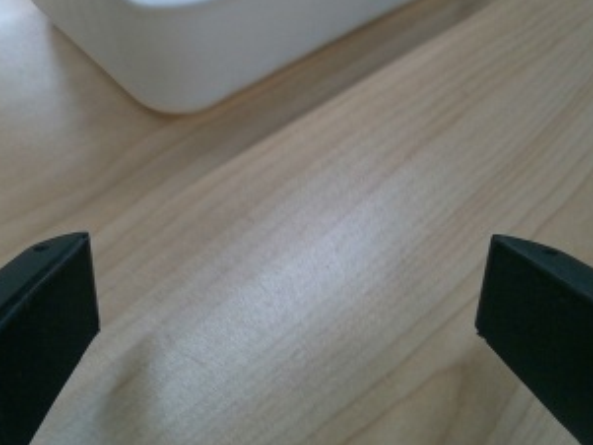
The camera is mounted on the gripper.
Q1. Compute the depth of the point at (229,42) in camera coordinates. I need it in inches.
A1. Looks like 5.6 inches.

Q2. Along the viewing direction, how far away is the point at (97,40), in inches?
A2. 6.0 inches or so.

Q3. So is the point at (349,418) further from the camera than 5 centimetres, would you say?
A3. yes

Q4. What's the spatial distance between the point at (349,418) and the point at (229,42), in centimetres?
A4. About 12.0 centimetres.

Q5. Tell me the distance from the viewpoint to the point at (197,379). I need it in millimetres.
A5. Around 110 millimetres.

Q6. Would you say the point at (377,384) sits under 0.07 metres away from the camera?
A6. no

